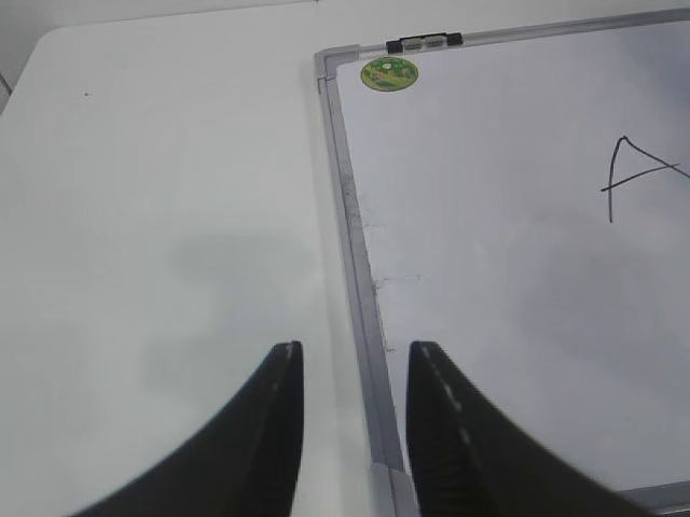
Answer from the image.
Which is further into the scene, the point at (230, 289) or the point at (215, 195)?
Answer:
The more distant is the point at (215, 195).
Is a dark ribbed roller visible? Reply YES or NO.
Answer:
NO
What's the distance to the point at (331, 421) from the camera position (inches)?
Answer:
Roughly 12.1 in.
